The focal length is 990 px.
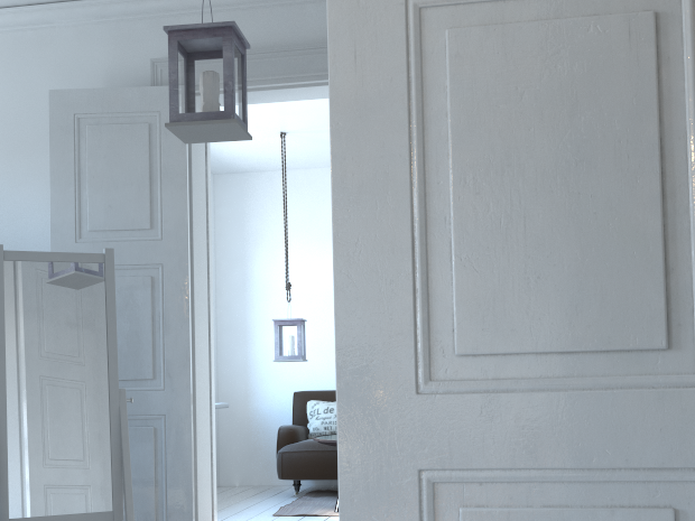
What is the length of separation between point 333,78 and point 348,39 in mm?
64

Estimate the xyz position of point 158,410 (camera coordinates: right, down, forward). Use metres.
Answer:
(-0.90, 0.71, 4.66)

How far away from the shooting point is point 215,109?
312cm

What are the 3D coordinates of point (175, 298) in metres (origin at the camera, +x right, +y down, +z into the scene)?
(-0.82, 0.18, 4.72)

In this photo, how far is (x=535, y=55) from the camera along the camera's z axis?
150 cm

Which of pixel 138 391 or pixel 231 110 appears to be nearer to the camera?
pixel 231 110

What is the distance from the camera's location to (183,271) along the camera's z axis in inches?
187

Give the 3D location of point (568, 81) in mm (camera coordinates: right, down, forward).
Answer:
(325, -262, 1489)

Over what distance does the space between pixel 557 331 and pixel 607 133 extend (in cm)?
30

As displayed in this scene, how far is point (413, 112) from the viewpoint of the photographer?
1.53 meters

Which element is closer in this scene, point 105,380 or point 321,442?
point 105,380

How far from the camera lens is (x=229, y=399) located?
28.9ft

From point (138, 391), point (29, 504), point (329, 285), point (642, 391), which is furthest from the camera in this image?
point (329, 285)

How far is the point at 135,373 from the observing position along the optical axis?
184 inches

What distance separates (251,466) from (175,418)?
4.19 m

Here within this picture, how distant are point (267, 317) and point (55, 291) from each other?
15.7 feet

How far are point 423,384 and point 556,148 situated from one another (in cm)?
40

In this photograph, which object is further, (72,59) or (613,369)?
(72,59)

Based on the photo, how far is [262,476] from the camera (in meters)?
8.67

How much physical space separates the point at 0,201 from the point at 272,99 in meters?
1.47

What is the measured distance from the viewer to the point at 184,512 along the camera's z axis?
4599mm

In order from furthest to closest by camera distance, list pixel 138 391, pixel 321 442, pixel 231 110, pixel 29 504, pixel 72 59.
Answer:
pixel 321 442, pixel 72 59, pixel 138 391, pixel 29 504, pixel 231 110

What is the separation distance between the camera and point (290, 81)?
189 inches
